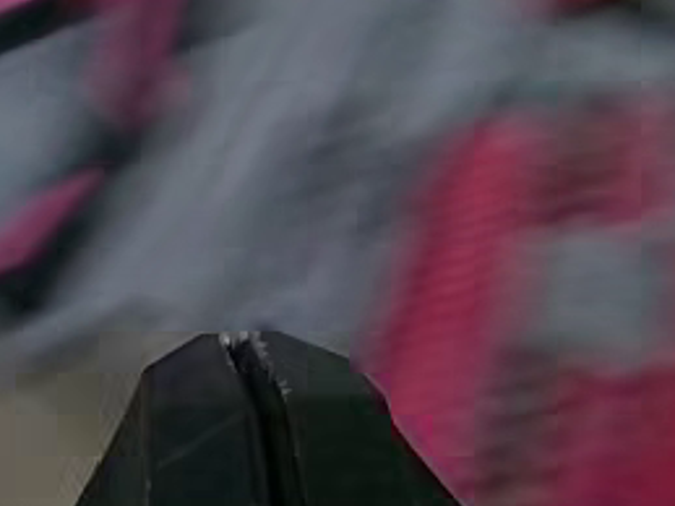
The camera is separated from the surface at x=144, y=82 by twenty centimetres.
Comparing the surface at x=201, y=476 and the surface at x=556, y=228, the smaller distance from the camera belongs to the surface at x=201, y=476.
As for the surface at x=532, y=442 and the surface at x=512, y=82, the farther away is the surface at x=512, y=82.
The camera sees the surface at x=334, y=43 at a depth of twenty-two centimetres.
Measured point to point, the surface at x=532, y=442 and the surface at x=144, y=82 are ten centimetres apart.
